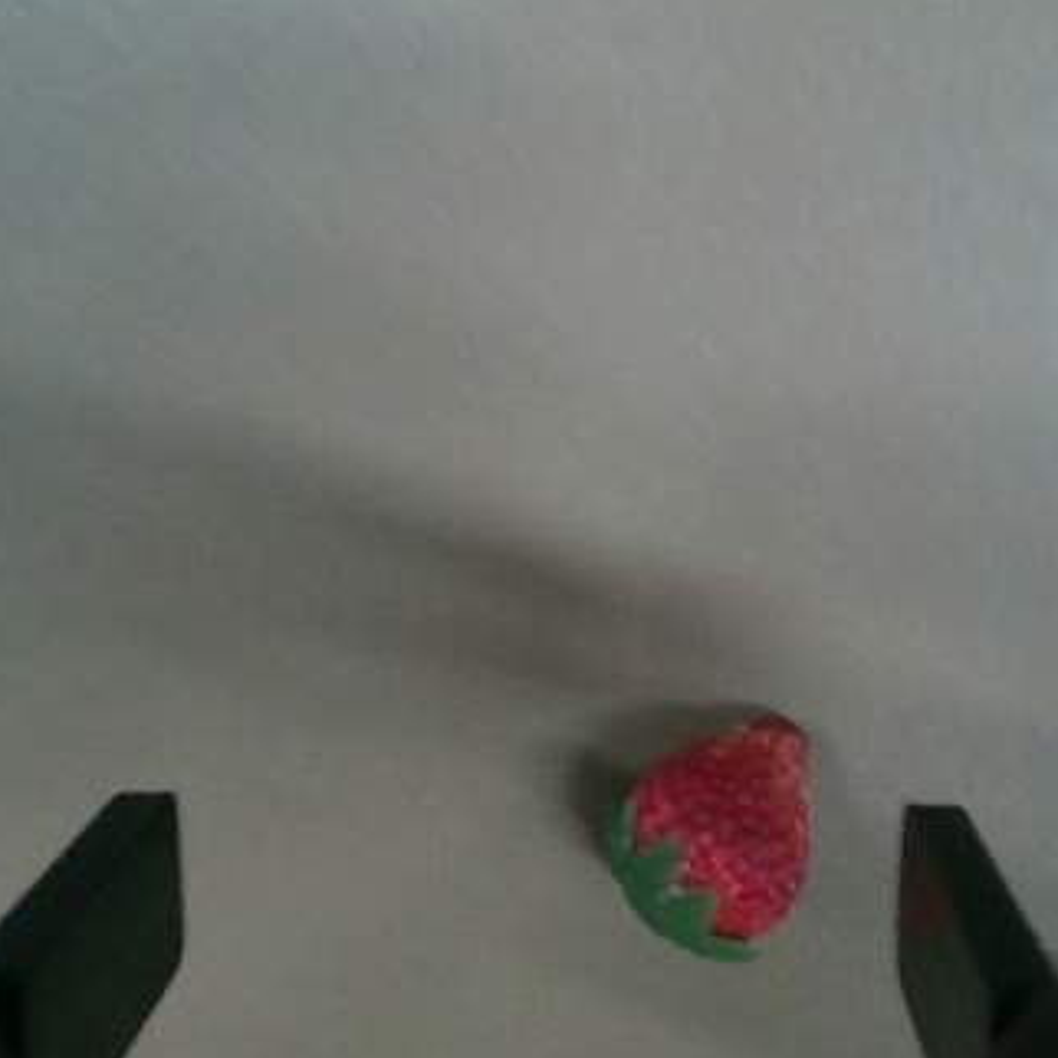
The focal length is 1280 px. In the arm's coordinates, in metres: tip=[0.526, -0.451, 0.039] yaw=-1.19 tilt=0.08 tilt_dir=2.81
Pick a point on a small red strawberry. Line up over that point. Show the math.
Small red strawberry: at (711, 836)
Spot straight below the gripper: (571, 740)
Offset right in the picture ≈ 0.022 m
Offset up in the picture ≈ -0.006 m
Picture right, in the arm's axes = (cos(yaw), sin(yaw)) = (cos(-1.19), sin(-1.19)) = (0.372, -0.928)
Picture up, in the arm's axes = (-sin(yaw), cos(yaw)) = (0.928, 0.372)
Move = offset right × picture right + offset up × picture up = 0.022 × (0.372, -0.928) + (-0.006) × (0.928, 0.372) = (0.003, -0.023) m
New position = tip + move = (0.526, -0.451) + (0.003, -0.023) = (0.529, -0.474) m
Distance to move = √(0.003² + (-0.023)²) = 0.023 m
Lined up already (within 0.02 m)? 0.023 ≥ 0.02, so no
